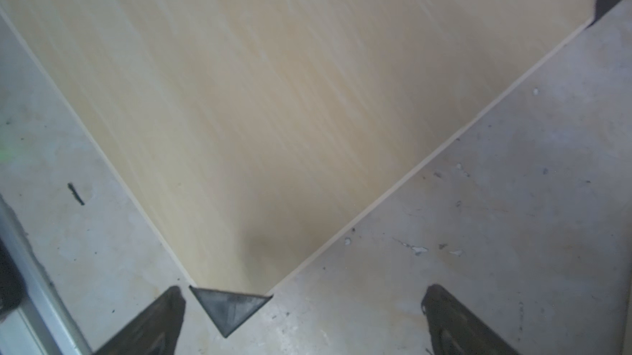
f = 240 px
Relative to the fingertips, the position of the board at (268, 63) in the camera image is higher.
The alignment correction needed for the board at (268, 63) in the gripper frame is 24 millimetres to the left and 67 millimetres up.
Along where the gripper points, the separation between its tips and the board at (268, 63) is 90 millimetres.
